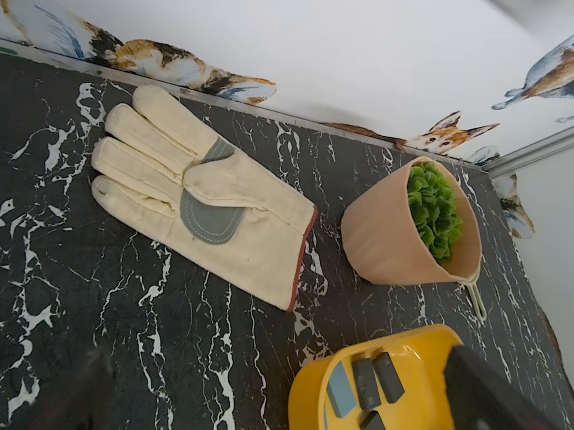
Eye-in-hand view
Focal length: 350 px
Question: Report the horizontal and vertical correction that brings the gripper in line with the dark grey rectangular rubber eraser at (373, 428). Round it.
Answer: right 9 cm, down 31 cm

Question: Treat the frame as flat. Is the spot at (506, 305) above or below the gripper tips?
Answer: above

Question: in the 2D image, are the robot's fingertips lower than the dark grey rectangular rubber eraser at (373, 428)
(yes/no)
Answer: no

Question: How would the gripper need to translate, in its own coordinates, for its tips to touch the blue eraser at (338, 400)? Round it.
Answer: right 6 cm, down 27 cm, forward 16 cm

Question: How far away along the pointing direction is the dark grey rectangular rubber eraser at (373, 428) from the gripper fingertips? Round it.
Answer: 15 cm

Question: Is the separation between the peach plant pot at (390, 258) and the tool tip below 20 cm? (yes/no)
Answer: no

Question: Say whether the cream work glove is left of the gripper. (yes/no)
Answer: yes

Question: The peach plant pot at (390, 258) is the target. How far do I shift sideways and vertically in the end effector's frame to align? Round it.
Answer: right 12 cm, down 17 cm

